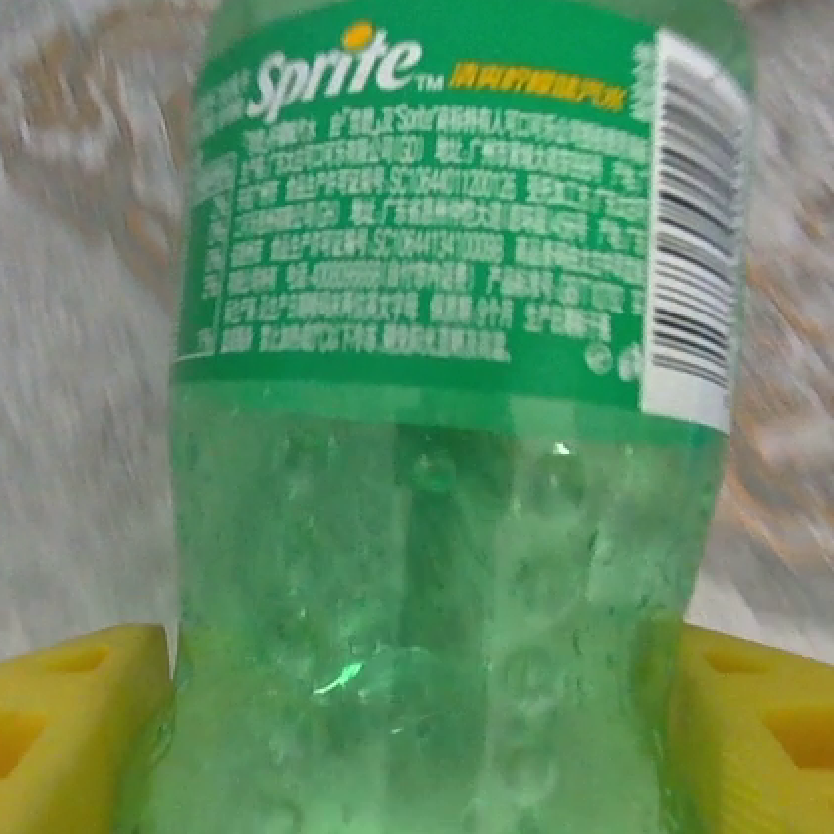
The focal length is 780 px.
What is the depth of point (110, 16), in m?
0.122
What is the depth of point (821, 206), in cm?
13.3
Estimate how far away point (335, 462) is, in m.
0.061
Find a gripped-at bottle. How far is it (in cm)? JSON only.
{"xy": [456, 341], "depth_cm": 6.0}
